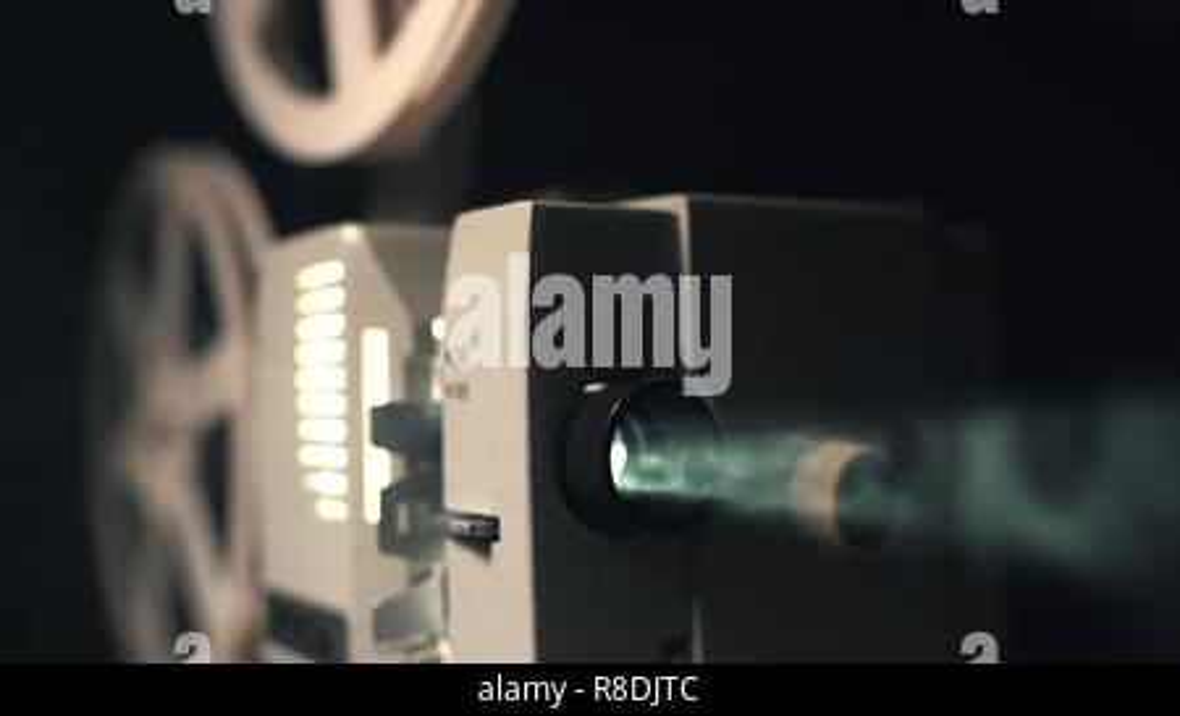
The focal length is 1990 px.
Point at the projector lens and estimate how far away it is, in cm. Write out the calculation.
Pixel: (638, 457)
Endpoints: (575, 510), (706, 402)
Apparent span = √((706 − 575)² + (510 − 402)²) = 170 px
Physical span ≈ 2.9 cm
Distance from the camera = focal length × physical span / apparent span = 1990 × 2.9 / 170 = 33.9 cm
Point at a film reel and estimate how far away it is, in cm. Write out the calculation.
Pixel: (177, 405)
Endpoints: (171, 656), (177, 148)
Apparent span = √((177 − 171)² + (656 − 148)²) = 508 px
Physical span ≈ 13.7 cm
Distance from the camera = focal length × physical span / apparent span = 1990 × 13.7 / 508 = 53.7 cm
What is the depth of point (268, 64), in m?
0.47
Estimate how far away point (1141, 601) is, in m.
0.41
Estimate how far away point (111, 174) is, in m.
0.61
